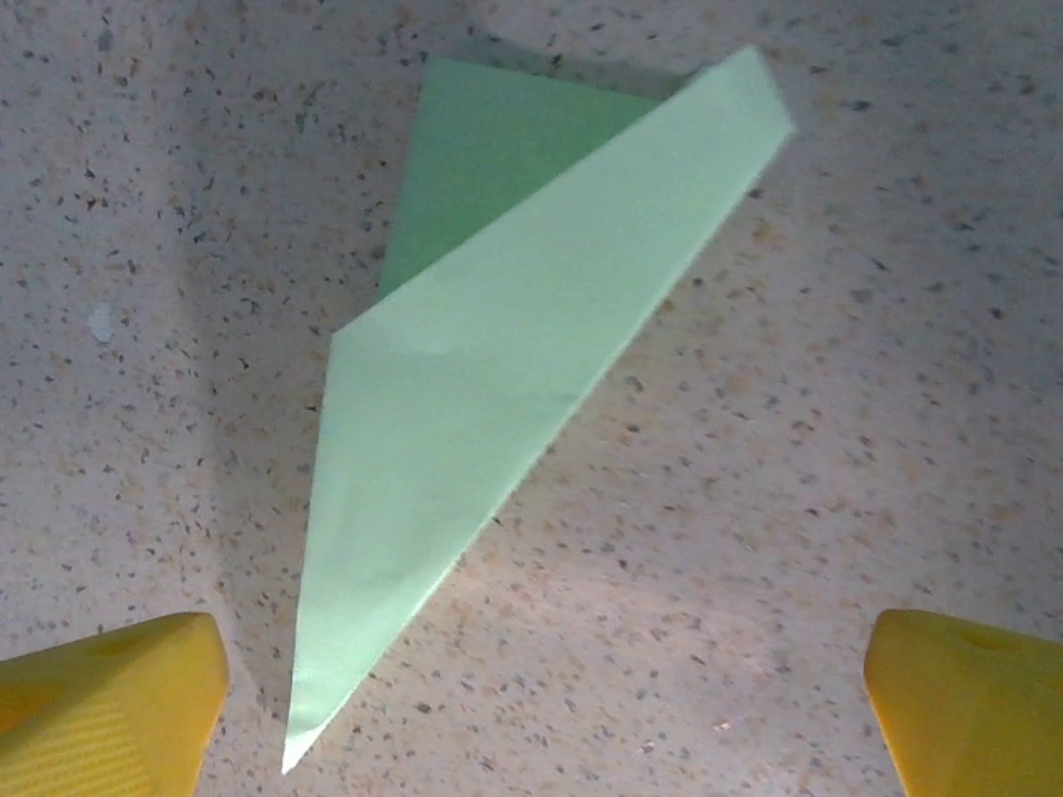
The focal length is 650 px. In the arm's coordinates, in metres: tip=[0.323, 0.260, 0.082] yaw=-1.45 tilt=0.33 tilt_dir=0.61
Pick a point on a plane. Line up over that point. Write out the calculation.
Plane: at (482, 399)
Going straight down, the gripper lands at: (587, 496)
Error right in the picture ≈ -0.023 m
Error up in the picture ≈ 0.027 m
Picture right, in the arm's axes = (cos(yaw), sin(yaw)) = (cos(-1.45), sin(-1.45)) = (0.121, -0.993)
Picture up, in the arm's axes = (-sin(yaw), cos(yaw)) = (0.993, 0.121)
Move = error right * picture right + error up * picture up = -0.023 * (0.121, -0.993) + 0.027 * (0.993, 0.121) = (0.024, 0.026) m
Target = tip + move = (0.323, 0.260) + (0.024, 0.026) = (0.347, 0.286) m
Distance to move = sqrt(0.024^2 + 0.026^2) = 0.035 m
Lined up before the move (within 0.02 m)? 0.035 >= 0.02, so no
